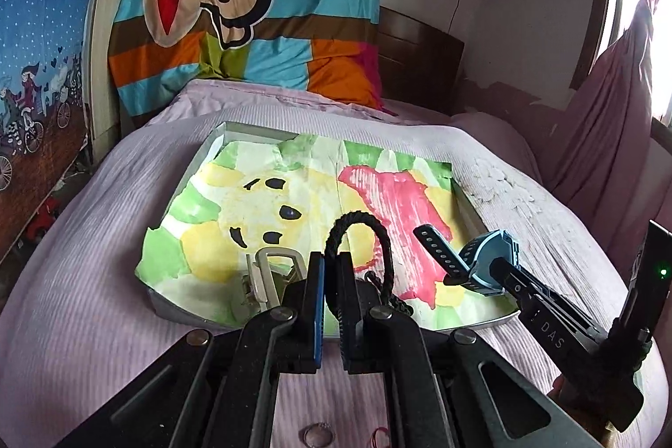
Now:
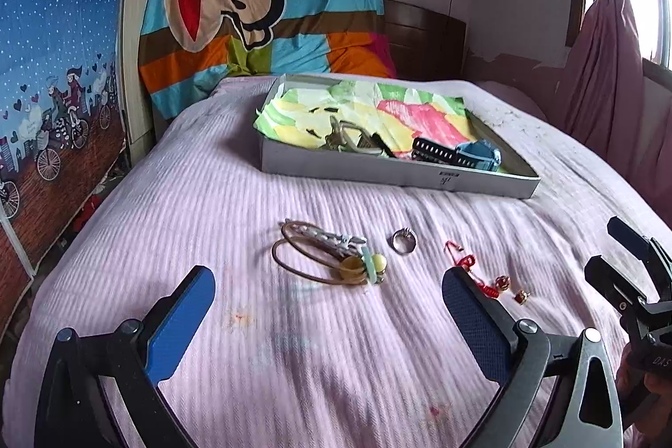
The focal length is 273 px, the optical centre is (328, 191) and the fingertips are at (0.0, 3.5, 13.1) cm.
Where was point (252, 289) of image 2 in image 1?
out of view
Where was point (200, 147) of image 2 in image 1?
[91, 266]
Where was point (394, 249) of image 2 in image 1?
[306, 444]
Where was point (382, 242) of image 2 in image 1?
[290, 439]
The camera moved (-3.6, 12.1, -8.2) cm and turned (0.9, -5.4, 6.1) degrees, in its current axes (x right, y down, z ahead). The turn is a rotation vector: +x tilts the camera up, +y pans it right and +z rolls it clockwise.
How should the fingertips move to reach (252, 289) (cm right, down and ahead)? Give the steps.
Same point in image 1: out of view, so can't triangulate
Depth ~ 13.9 cm
Right of the camera ~ -4.2 cm
Down from the camera ~ 5.4 cm
From the fingertips = (right, down, depth) - fingertips = (-4.2, 5.4, 13.9) - (0.0, 3.5, 13.1) = (-4.2, 1.9, 0.8) cm
Between the fingers? no
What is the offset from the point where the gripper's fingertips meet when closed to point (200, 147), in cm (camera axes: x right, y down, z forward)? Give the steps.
Same point in image 1: (91, 266)
Lens distortion: too large to triangulate
Depth ~ 23.5 cm
Right of the camera ~ -12.1 cm
Down from the camera ~ -4.2 cm
From the fingertips = (right, down, depth) - fingertips = (-12.1, -4.2, 23.5) - (0.0, 3.5, 13.1) = (-12.1, -7.7, 10.4) cm
Between the fingers? no
